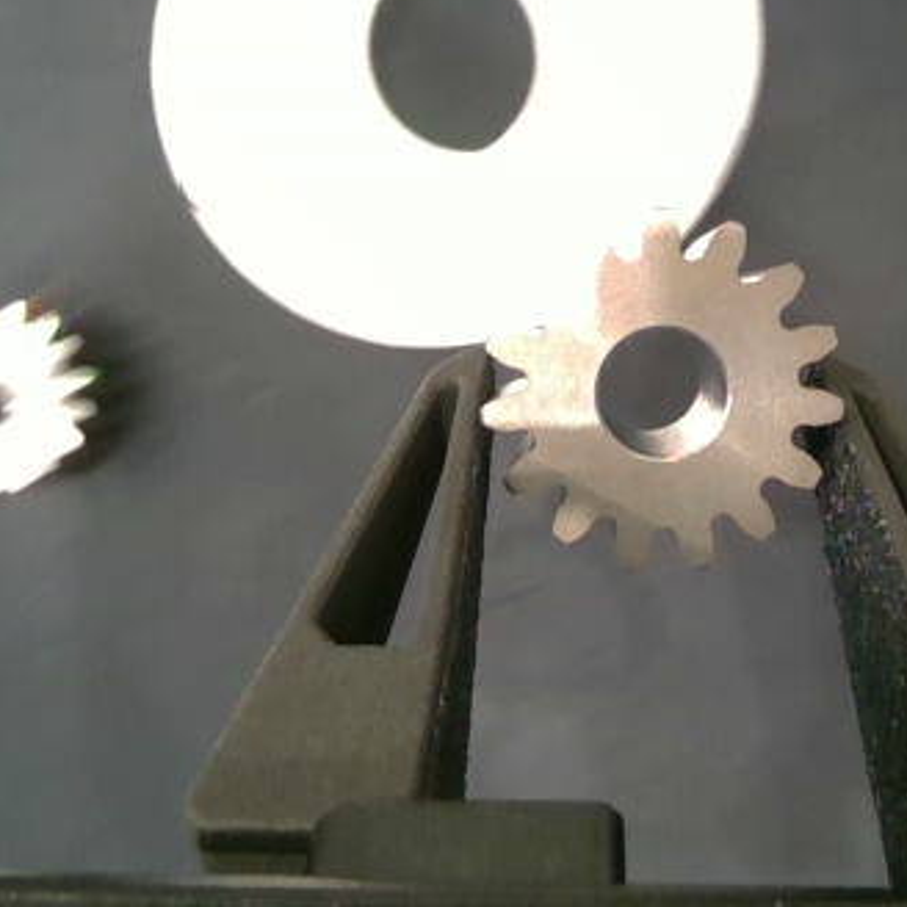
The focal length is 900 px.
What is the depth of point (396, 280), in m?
0.22
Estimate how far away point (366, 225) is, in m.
0.22
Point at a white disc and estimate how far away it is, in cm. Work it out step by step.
Position in the image: (421, 244)
Edge pixels: (161, 128), (745, 128)
Size in the image = 745 − 161 = 584 px
Physical size ≈ 14.3 cm
Distance = focal length × physical size ÷ size in the image = 900 × 14.3 ÷ 584 = 22.0 cm
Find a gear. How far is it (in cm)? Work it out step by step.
Position in the image: (678, 474)
Edge pixels: (596, 302), (769, 531)
Size in the image = √((769 − 596)² + (531 − 302)²) = 287 px
Physical size ≈ 3.4 cm
Distance = focal length × physical size ÷ size in the image = 900 × 3.4 ÷ 287 = 10.7 cm
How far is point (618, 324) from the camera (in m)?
0.10
